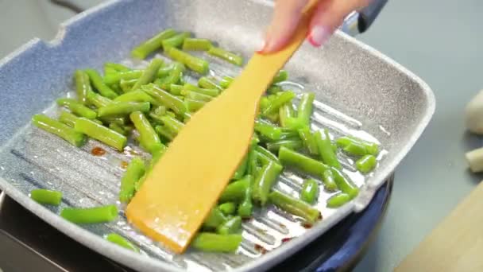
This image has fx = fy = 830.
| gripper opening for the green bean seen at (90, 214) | 1.0 centimetres |
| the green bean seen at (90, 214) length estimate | 3.7 centimetres |
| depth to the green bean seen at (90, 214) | 54.3 centimetres |
